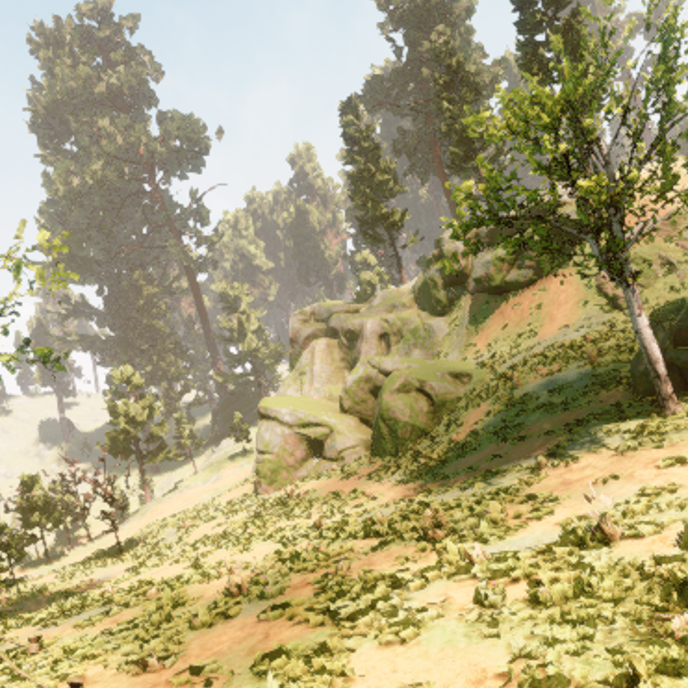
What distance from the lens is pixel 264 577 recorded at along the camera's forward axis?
41.2 feet

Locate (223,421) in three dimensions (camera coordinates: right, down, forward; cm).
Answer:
(-1576, 1023, 7466)

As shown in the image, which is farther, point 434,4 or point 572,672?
point 434,4

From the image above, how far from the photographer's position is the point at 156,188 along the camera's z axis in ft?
254

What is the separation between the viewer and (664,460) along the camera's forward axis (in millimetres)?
13112

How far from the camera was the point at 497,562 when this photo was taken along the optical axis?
9909mm

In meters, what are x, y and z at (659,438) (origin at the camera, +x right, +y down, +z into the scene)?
(7.30, 2.29, 14.46)

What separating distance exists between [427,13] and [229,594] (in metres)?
65.0

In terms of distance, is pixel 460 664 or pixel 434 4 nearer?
pixel 460 664

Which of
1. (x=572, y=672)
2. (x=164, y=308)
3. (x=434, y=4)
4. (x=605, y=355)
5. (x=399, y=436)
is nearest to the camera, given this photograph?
(x=572, y=672)

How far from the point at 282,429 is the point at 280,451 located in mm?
1216

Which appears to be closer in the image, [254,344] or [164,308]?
[254,344]

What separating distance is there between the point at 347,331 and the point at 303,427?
14034 mm

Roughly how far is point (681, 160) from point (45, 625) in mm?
35928

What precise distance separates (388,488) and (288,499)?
7390 mm

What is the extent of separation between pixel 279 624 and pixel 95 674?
10.7ft

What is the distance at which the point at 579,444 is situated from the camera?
16.7 metres

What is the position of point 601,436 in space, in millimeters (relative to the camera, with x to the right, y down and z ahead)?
(6731, 2530, 16203)

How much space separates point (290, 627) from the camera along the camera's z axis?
9.34 meters

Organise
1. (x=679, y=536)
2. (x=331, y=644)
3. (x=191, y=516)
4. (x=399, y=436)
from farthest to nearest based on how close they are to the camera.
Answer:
1. (x=191, y=516)
2. (x=399, y=436)
3. (x=679, y=536)
4. (x=331, y=644)

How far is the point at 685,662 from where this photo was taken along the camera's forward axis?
5.62m

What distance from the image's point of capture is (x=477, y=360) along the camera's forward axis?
33.4 metres

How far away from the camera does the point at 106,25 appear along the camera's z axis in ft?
261
